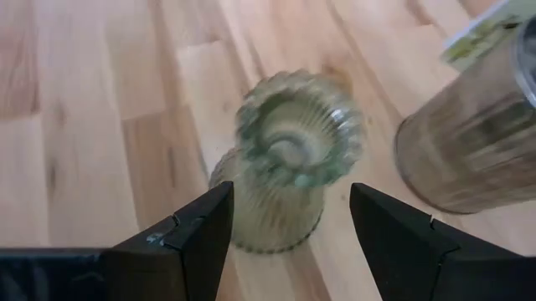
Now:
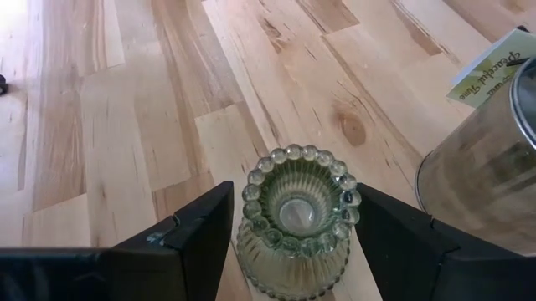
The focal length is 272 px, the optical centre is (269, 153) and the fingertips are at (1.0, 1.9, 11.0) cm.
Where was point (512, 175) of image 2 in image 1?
[499, 124]
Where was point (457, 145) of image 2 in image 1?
[446, 100]
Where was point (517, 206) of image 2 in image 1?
[496, 155]
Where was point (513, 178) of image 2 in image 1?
[499, 127]
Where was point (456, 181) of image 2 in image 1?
[439, 135]
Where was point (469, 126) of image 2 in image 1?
[461, 82]
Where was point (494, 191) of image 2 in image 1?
[478, 142]
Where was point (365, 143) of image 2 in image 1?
[351, 99]
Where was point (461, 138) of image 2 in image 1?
[450, 93]
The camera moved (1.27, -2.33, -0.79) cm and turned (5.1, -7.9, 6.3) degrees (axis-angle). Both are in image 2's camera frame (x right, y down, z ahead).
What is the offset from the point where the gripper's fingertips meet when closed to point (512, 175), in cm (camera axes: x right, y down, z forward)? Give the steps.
Match in image 1: (499, 124)
Lens distortion: small
Corrected for the turn = (499, 124) rotated by (-5.1, 7.9, -6.3) degrees = (565, 115)
Disparity in y = 115 - 175 = -60 px
Pixels from centre = 115 - 153 = -38 px
Depth = (focal length * move down - pixels from centre * move ahead) / disparity = (272 * (-2.33) - (-38) * (-0.79)) / (-60) = (-633.76 - 30.02) / (-60) = -663.78 / (-60) = 11.1 cm
Right of the camera: about 10.1 cm
Down from the camera: about 0.9 cm
From the fingertips = (right, down, depth) - fingertips = (10.1, 0.9, 11.1) - (1.0, 1.9, 11.0) = (9.1, -1.0, 0.1) cm
Between the fingers? no
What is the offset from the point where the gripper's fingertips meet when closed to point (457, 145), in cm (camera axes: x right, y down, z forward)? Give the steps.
Match in image 1: (446, 100)
Lens distortion: small
Corrected for the turn = (446, 100) rotated by (-5.1, 7.9, -6.3) degrees = (495, 98)
Disparity in y = 98 - 145 = -47 px
Pixels from centre = 98 - 153 = -55 px
Depth = (focal length * move down - pixels from centre * move ahead) / disparity = (272 * (-2.33) - (-55) * (-0.79)) / (-47) = (-633.76 - 43.45) / (-47) = -677.21 / (-47) = 14.4 cm
Right of the camera = (x - centre x) * depth / focal length = (457 - 269) * 14.4 / 272 = 10.0 cm
Down from the camera = (y - centre y) * depth / focal length = (145 - 153) * 14.4 / 272 = -0.4 cm
From the fingertips = (right, down, depth) - fingertips = (10.0, -0.4, 14.4) - (1.0, 1.9, 11.0) = (9.0, -2.3, 3.4) cm
Between the fingers? no
